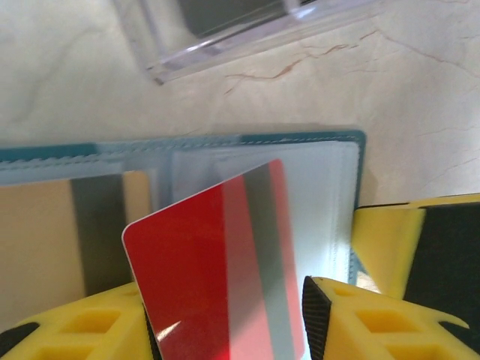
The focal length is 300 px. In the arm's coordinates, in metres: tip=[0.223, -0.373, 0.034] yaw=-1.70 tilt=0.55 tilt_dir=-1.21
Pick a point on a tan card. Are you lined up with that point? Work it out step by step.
Tan card: at (37, 240)
Going straight down, the gripper lands at: (238, 292)
Error right in the image ≈ -0.051 m
Error up in the image ≈ 0.024 m
Image right, in the arm's axes = (cos(yaw), sin(yaw)) = (cos(-1.70), sin(-1.70)) = (-0.129, -0.992)
Image up, in the arm's axes = (-sin(yaw), cos(yaw)) = (0.992, -0.129)
Move = error right × image right + error up × image up = -0.051 × (-0.129, -0.992) + 0.024 × (0.992, -0.129) = (0.030, 0.047) m
Target = tip + move = (0.223, -0.373) + (0.030, 0.047) = (0.253, -0.326) m
Length of the move = √(0.030² + 0.047²) = 0.056 m
Lined up (within 0.02 m)? 0.056 ≥ 0.02, so no
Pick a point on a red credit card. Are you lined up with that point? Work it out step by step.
Red credit card: at (195, 277)
Going straight down, the gripper lands at: (238, 292)
Error right in the image ≈ -0.016 m
Error up in the image ≈ 0.013 m
Image right, in the arm's axes = (cos(yaw), sin(yaw)) = (cos(-1.70), sin(-1.70)) = (-0.129, -0.992)
Image up, in the arm's axes = (-sin(yaw), cos(yaw)) = (0.992, -0.129)
Move = error right × image right + error up × image up = -0.016 × (-0.129, -0.992) + 0.013 × (0.992, -0.129) = (0.015, 0.014) m
Target = tip + move = (0.223, -0.373) + (0.015, 0.014) = (0.238, -0.359) m
Length of the move = √(0.015² + 0.014²) = 0.021 m
Lined up (within 0.02 m)? 0.021 ≥ 0.02, so no
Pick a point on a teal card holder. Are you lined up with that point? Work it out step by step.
Teal card holder: at (300, 140)
Going straight down, the gripper lands at: (238, 292)
Error right in the image ≈ 0.033 m
Error up in the image ≈ 0.046 m
Image right, in the arm's axes = (cos(yaw), sin(yaw)) = (cos(-1.70), sin(-1.70)) = (-0.129, -0.992)
Image up, in the arm's axes = (-sin(yaw), cos(yaw)) = (0.992, -0.129)
Move = error right × image right + error up × image up = 0.033 × (-0.129, -0.992) + 0.046 × (0.992, -0.129) = (0.041, -0.039) m
Target = tip + move = (0.223, -0.373) + (0.041, -0.039) = (0.264, -0.412) m
Length of the move = √(0.041² + (-0.039)²) = 0.057 m
Lined up (within 0.02 m)? 0.057 ≥ 0.02, so no
